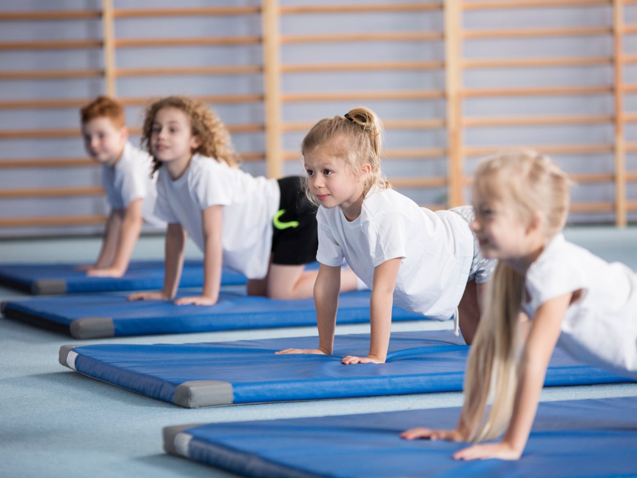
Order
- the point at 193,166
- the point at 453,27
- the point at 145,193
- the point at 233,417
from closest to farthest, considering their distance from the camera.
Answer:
the point at 233,417 < the point at 193,166 < the point at 145,193 < the point at 453,27

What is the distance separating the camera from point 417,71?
1459 centimetres

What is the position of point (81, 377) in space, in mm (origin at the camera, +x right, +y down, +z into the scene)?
(-656, 383, 4462)

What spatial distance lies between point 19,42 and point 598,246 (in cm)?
558

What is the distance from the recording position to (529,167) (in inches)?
106

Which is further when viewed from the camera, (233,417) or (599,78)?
(599,78)

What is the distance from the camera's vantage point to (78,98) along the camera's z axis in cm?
1426

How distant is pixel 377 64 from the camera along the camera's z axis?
14.3 metres

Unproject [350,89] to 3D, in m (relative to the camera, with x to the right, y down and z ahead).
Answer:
(0.29, -1.35, 14.57)

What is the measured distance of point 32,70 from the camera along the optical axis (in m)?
14.2

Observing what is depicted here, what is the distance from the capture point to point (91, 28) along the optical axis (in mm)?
14218

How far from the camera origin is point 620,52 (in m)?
14.1

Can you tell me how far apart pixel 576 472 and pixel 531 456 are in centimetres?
18

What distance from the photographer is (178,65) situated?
14.4m

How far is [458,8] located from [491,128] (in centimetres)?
117

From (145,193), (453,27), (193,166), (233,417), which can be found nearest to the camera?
(233,417)

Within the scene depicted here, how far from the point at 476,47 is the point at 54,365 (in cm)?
1033

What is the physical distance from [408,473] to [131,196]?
572 cm

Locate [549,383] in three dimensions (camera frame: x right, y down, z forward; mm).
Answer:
(569, 355, 3973)

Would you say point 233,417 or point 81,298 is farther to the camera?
point 81,298

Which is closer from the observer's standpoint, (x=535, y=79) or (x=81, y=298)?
(x=81, y=298)

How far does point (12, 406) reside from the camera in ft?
12.7

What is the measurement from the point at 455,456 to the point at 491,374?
0.63 feet
